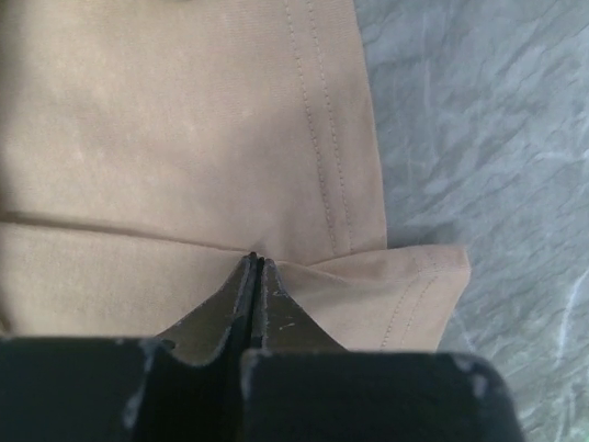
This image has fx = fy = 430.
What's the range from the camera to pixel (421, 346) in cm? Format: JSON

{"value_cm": 18.3}

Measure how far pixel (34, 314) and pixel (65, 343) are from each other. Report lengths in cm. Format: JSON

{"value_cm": 12.6}

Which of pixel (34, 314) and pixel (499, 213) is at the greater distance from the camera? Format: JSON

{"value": "pixel (499, 213)"}

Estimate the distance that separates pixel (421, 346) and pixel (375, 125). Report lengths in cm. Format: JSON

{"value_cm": 9.6}

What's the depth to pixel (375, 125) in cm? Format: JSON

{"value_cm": 14.6}

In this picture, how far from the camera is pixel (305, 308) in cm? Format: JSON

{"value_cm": 16.1}

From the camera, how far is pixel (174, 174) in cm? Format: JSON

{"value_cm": 13.4}

